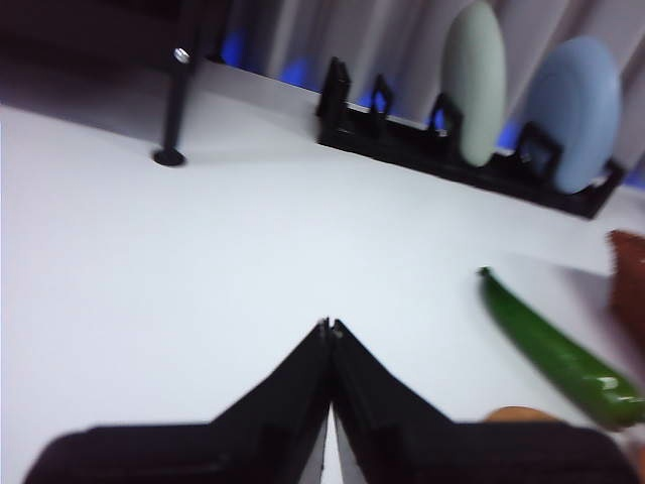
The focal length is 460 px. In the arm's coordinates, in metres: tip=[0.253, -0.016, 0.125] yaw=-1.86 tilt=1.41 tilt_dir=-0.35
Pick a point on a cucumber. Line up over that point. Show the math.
Cucumber: pixel (554, 348)
Spot straight below the gripper: below the image
Gap right in the image ≈ 0.193 m
Gap up in the image ≈ 0.140 m
Image right, in the arm's axes = (cos(yaw), sin(yaw)) = (cos(-1.86), sin(-1.86)) = (-0.285, -0.958)
Image up, in the arm's axes = (-sin(yaw), cos(yaw)) = (0.958, -0.285)
Move = gap right * image right + gap up * image up = 0.193 * (-0.285, -0.958) + 0.140 * (0.958, -0.285) = (0.079, -0.225) m
Goal = tip + move = (0.253, -0.016) + (0.079, -0.225) = (0.332, -0.241) m
Distance to move = sqrt(0.079^2 + (-0.225)^2) = 0.238 m
Lined up to begin with (within 0.02 m)? 0.238 >= 0.02, so no
